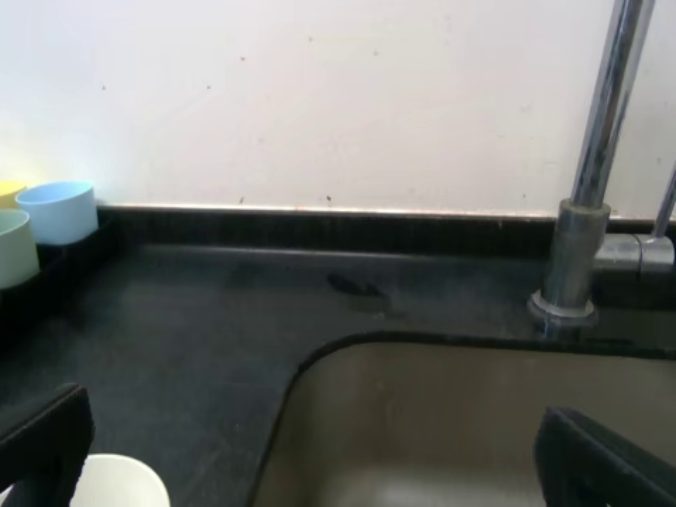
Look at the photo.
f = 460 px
Assess if the surface at (482, 193) is at a larger distance from the camera than the surface at (290, 371). (yes/no)

Yes

How far away from the viewer does the surface at (30, 49) sit?

18.6 inches

How far is the surface at (275, 318) from me, looking through this camera?

16.4 inches

Find the depth of the surface at (110, 165).

20.5 inches

The surface at (190, 461) — depth?

11.1 inches

